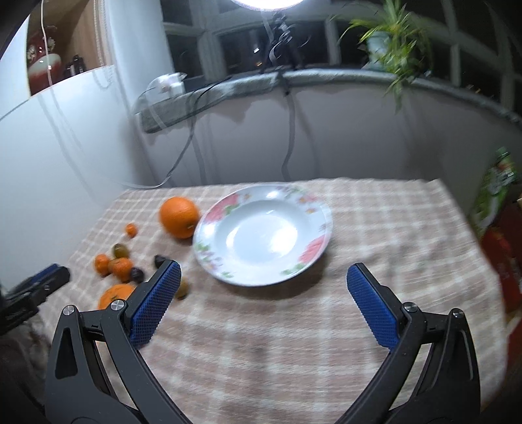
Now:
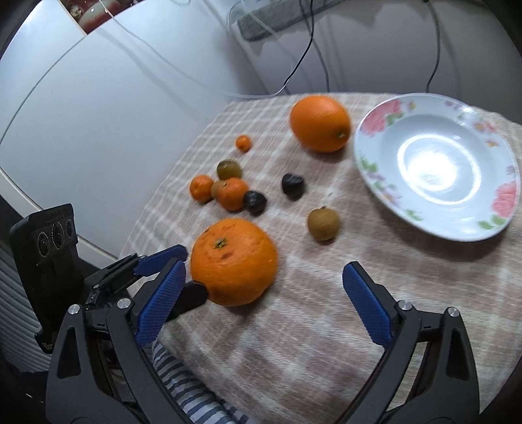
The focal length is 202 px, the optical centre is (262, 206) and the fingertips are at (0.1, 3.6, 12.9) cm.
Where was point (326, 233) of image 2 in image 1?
[181, 292]
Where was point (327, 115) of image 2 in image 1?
[180, 213]
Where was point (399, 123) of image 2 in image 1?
[235, 211]
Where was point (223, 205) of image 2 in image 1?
[117, 277]
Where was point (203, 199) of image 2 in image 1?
[103, 273]
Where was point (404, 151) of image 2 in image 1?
[236, 231]
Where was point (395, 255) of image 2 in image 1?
[225, 302]
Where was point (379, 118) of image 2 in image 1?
[219, 210]
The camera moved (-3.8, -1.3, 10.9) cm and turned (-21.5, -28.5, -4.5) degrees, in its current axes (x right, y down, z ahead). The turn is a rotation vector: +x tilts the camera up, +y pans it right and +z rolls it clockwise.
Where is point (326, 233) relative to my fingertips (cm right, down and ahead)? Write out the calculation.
Match in image 1: (181, 292)
Lens distortion: too large to triangulate
Depth by eye ~ 15.8 cm
Right of the camera ~ 5.2 cm
Down from the camera ~ 2.2 cm
From the fingertips = (right, down, depth) - fingertips = (5.2, 2.2, 15.8) - (0.1, 3.6, 12.9) = (5.1, -1.4, 2.9) cm
Is that point where the fingertips would close? no
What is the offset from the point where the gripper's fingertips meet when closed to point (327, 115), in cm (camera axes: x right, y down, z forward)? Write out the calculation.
Match in image 1: (180, 213)
Lens distortion: too large to triangulate
Depth by eye ~ 18.1 cm
Right of the camera ~ 6.5 cm
Down from the camera ~ -9.1 cm
From the fingertips = (right, down, depth) - fingertips = (6.5, -9.1, 18.1) - (0.1, 3.6, 12.9) = (6.4, -12.7, 5.2) cm
Is that point where the fingertips would close? no
